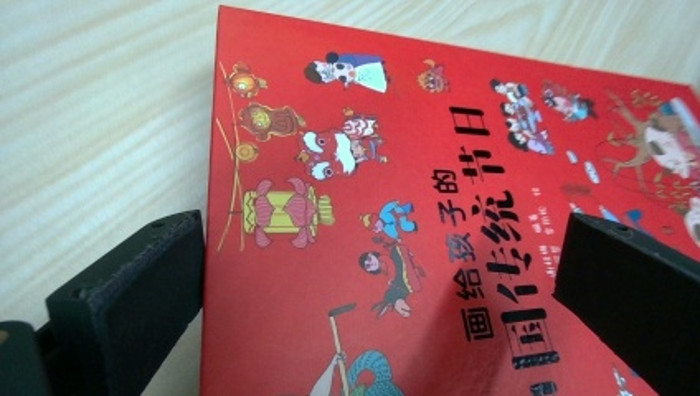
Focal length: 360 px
The camera depth at the red cover at (397, 183) is 10.7 cm.
The camera depth at the spot at pixel (385, 119) is 12.0 cm.
The distance from the camera to the spot at pixel (641, 99) comes out to 17.8 cm.
The estimated distance from the spot at pixel (283, 150) to the red cover at (397, 183) is 3.5 cm.
In this photo, of the spot at pixel (208, 25) and the spot at pixel (283, 150), the more distant one is the spot at pixel (208, 25).
The spot at pixel (385, 119) lies at a distance from the spot at pixel (208, 25) of about 9.9 cm.
